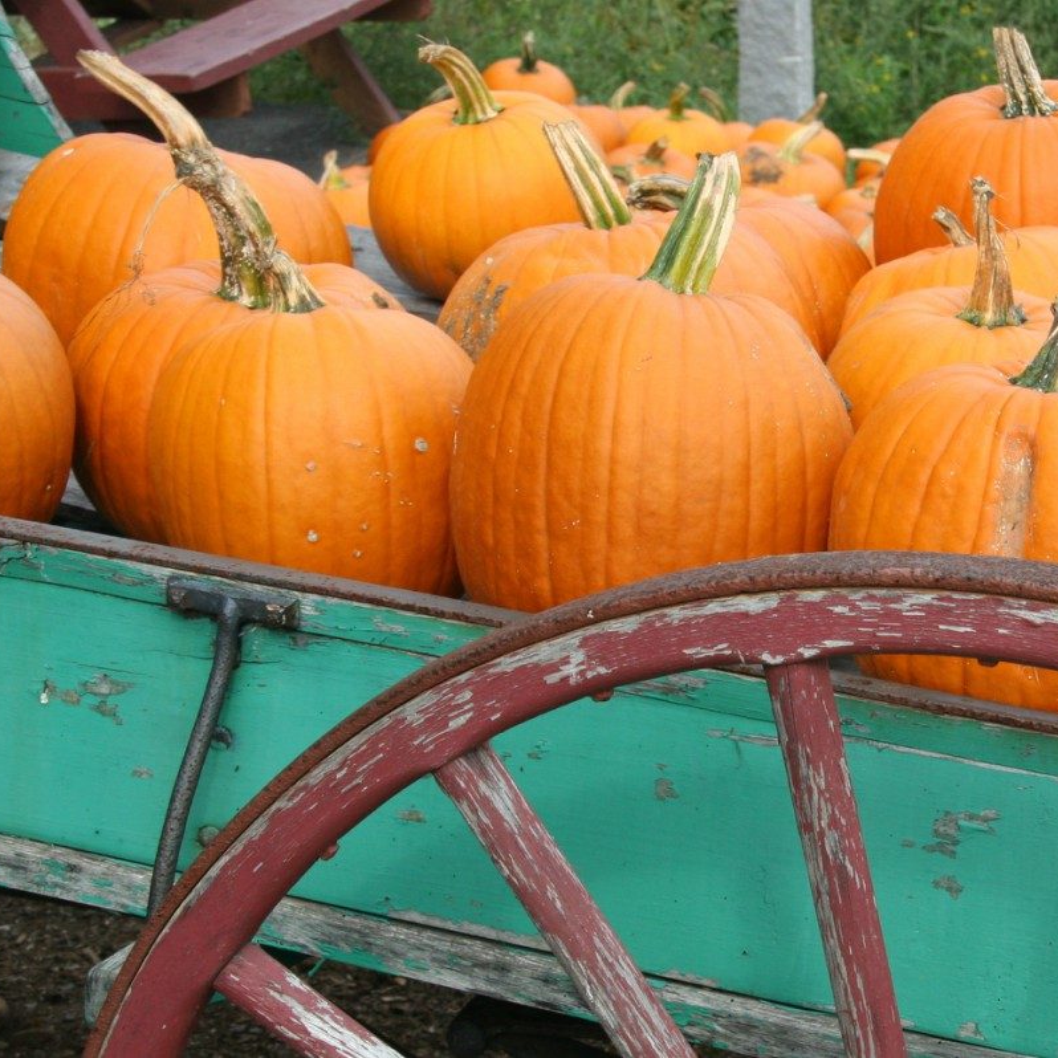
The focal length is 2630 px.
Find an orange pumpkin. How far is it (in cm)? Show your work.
Position in the image: (170, 321)
Edge pixels: (102, 512), (226, 174)
Size in the image = √((226 − 102)² + (512 − 174)²) = 360 px
Real size ≈ 27.4 cm
Distance = focal length × real size ÷ size in the image = 2630 × 27.4 ÷ 360 = 200.2 cm
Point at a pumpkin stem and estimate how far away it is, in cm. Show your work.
Position in the image: (220, 198)
Edge pixels: (105, 52), (296, 310)
Size in the image = √((296 − 105)² + (310 − 52)²) = 321 px
Real size ≈ 23.1 cm
Distance = focal length × real size ÷ size in the image = 2630 × 23.1 ÷ 321 = 189.3 cm
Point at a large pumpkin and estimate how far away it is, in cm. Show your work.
Position in the image: (643, 426)
Edge pixels: (460, 561), (790, 318)
Size in the image = √((790 − 460)² + (561 − 318)²) = 410 px
Real size ≈ 27.5 cm
Distance = focal length × real size ÷ size in the image = 2630 × 27.5 ÷ 410 = 176.4 cm
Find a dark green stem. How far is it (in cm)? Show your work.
Position in the image: (989, 269)
Edge pixels: (981, 178), (993, 329)
Size in the image = √((993 − 981)² + (329 − 178)²) = 151 px
Real size ≈ 10.9 cm
Distance = focal length × real size ÷ size in the image = 2630 × 10.9 ÷ 151 = 189.8 cm
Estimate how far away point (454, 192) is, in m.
2.537
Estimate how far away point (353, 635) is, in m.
1.669
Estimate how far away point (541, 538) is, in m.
1.776
